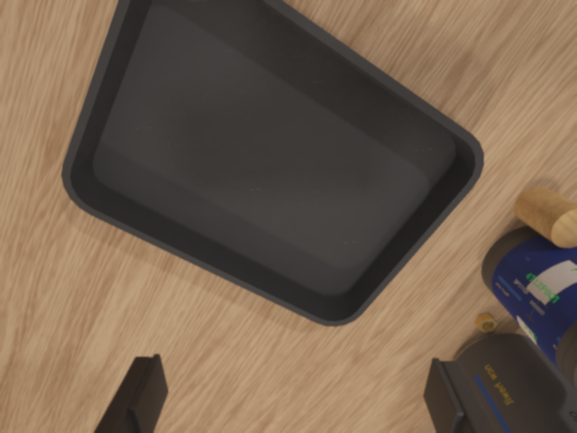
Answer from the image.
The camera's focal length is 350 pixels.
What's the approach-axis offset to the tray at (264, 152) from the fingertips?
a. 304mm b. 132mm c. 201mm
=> b. 132mm
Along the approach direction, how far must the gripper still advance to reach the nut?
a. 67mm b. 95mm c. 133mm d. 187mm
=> c. 133mm
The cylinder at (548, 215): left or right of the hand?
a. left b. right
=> b. right
